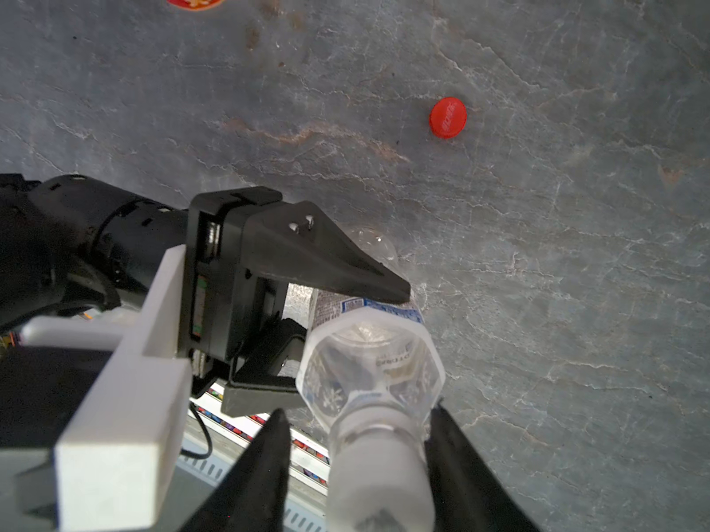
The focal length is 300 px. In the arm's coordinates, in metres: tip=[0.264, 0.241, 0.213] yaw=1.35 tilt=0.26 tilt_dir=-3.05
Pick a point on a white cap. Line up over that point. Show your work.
White cap: pixel (376, 483)
Going straight down, the gripper lands at: (358, 428)
Gap right in the image ≈ 0.006 m
Gap up in the image ≈ 0.004 m
Image right, in the arm's axes = (cos(yaw), sin(yaw)) = (cos(1.35), sin(1.35)) = (0.219, 0.976)
Image up, in the arm's axes = (-sin(yaw), cos(yaw)) = (-0.976, 0.219)
Move = gap right × image right + gap up × image up = 0.006 × (0.219, 0.976) + 0.004 × (-0.976, 0.219) = (-0.003, 0.007) m
Target = tip + move = (0.264, 0.241) + (-0.003, 0.007) = (0.261, 0.248) m
Length of the move = √((-0.003)² + 0.007²) = 0.008 m
Lined up to begin with (within 0.02 m)? 0.008 < 0.02, so yes
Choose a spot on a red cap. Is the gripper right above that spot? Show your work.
Red cap: pixel (448, 117)
Going straight down, the gripper lands at: (358, 428)
Gap right in the image ≈ 0.059 m
Gap up in the image ≈ 0.123 m
Image right, in the arm's axes = (cos(yaw), sin(yaw)) = (cos(1.35), sin(1.35)) = (0.219, 0.976)
Image up, in the arm's axes = (-sin(yaw), cos(yaw)) = (-0.976, 0.219)
Move = gap right × image right + gap up × image up = 0.059 × (0.219, 0.976) + 0.123 × (-0.976, 0.219) = (-0.107, 0.085) m
Target = tip + move = (0.264, 0.241) + (-0.107, 0.085) = (0.157, 0.326) m
Length of the move = √((-0.107)² + 0.085²) = 0.137 m
Lined up (within 0.02 m)? 0.137 ≥ 0.02, so no
